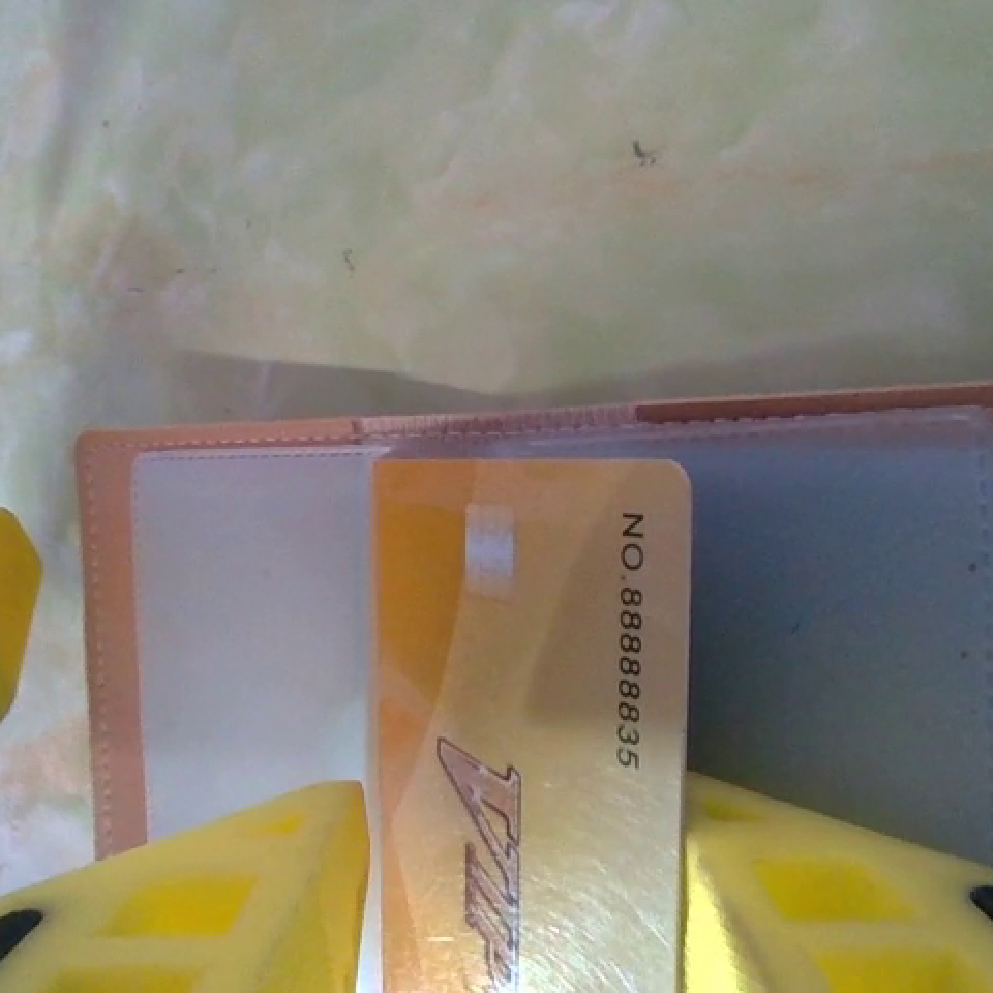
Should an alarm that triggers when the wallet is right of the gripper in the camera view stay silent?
no
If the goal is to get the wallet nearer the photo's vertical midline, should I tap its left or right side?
right
